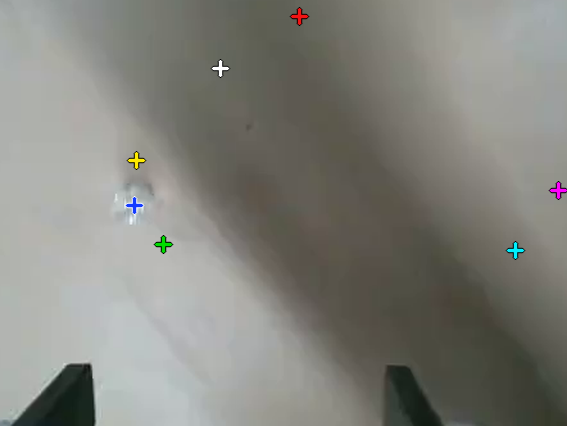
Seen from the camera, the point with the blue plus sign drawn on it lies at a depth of 46.0 cm.
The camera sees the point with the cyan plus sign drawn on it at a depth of 53.0 cm.
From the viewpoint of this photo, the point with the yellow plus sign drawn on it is 45.6 cm away.
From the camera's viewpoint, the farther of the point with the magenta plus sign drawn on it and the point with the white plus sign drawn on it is the point with the magenta plus sign drawn on it.
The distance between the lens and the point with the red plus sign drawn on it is 46.6 cm.
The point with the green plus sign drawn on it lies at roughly 46.9 cm from the camera.
